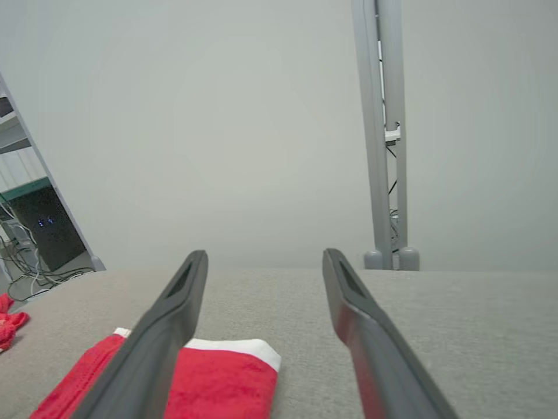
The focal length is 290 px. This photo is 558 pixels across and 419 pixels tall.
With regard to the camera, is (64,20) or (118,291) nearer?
(118,291)

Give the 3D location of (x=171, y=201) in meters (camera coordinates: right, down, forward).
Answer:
(-0.302, -0.024, 0.792)

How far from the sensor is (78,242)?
183.2 centimetres

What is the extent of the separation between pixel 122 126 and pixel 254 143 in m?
0.38

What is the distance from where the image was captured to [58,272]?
162.5cm

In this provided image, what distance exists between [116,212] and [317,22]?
30.05 inches

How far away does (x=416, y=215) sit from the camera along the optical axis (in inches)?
23.86

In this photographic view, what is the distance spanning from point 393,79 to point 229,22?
12.62 inches

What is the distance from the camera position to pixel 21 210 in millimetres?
1528

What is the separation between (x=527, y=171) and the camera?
0.51 meters

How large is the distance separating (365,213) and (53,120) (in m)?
0.91

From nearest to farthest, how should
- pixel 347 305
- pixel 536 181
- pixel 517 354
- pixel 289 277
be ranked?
pixel 347 305 → pixel 517 354 → pixel 289 277 → pixel 536 181

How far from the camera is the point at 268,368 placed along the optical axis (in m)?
0.21

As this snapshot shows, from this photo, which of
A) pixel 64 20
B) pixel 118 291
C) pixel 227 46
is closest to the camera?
pixel 118 291

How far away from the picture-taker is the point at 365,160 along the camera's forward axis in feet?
1.93

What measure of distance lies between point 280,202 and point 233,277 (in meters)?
0.29

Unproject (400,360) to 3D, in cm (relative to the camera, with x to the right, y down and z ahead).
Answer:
(2.7, 3.4, 6.4)

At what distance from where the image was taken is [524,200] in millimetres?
526

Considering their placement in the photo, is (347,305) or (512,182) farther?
(512,182)

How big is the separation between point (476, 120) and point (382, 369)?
57.0 centimetres

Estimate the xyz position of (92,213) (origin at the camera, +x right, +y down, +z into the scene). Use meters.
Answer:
(-0.633, 0.013, 0.935)

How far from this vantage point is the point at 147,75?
0.66 meters

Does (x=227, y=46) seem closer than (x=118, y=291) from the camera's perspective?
No
